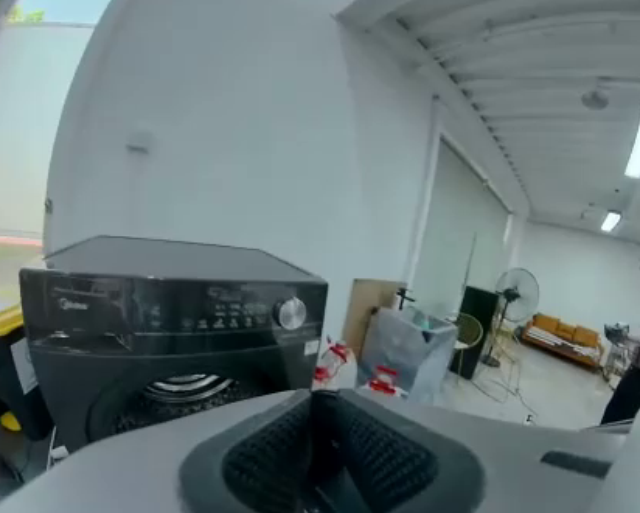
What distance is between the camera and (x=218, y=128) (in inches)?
38.34

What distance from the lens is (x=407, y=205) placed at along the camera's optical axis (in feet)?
5.926

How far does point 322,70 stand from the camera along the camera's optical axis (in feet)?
3.876

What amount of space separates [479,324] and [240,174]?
8.624ft

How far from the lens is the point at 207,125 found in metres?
0.945

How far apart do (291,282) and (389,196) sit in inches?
55.44

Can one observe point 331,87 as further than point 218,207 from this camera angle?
Yes

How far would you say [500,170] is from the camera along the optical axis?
9.383ft

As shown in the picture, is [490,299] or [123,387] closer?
[123,387]

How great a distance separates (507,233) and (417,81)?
3.933 metres

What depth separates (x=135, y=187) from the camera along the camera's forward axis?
0.834 m

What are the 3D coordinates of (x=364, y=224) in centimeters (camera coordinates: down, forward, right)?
(-21.7, 156.7, 29.7)

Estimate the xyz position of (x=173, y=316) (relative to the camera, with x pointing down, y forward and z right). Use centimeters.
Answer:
(9.4, 34.0, -24.1)

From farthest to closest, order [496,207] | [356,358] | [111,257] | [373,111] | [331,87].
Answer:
[496,207] > [356,358] > [373,111] > [331,87] > [111,257]

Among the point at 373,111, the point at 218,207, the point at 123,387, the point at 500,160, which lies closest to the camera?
the point at 123,387

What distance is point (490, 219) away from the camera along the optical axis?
10.861 ft

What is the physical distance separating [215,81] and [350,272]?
133.0cm

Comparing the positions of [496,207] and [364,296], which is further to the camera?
[496,207]

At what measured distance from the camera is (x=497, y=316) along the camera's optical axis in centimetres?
241.9

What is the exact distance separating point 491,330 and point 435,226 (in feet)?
4.671

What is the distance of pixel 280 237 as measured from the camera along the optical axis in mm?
1248

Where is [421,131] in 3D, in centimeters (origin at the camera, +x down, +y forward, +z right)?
(-105.3, 176.2, 83.3)

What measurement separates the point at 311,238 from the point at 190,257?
873mm
